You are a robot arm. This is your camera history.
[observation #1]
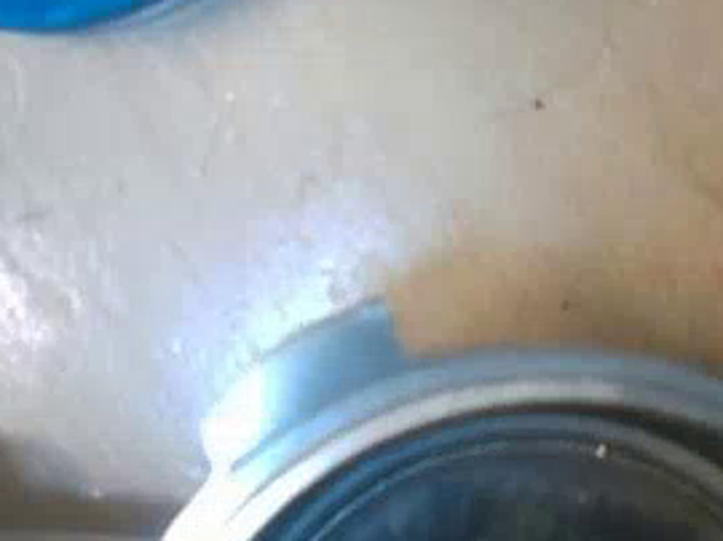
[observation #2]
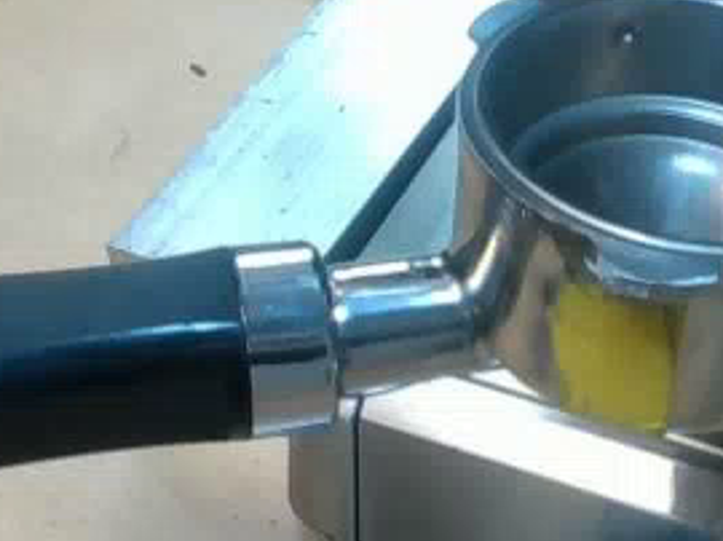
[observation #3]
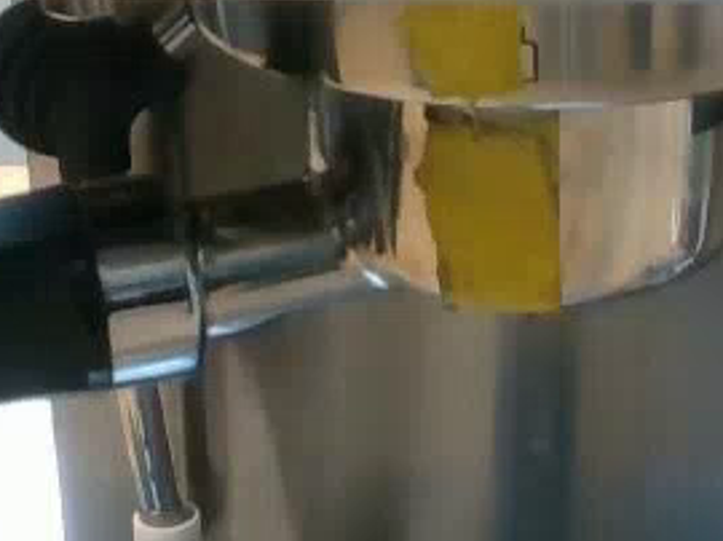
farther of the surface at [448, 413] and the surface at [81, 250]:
surface at [448, 413]
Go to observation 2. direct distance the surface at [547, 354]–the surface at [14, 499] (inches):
9
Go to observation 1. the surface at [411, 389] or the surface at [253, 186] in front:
surface at [411, 389]
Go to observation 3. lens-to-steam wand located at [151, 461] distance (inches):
12
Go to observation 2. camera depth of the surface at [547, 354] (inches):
8
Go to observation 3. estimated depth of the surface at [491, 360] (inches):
12
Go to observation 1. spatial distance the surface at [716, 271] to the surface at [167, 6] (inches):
2
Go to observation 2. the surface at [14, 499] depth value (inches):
16
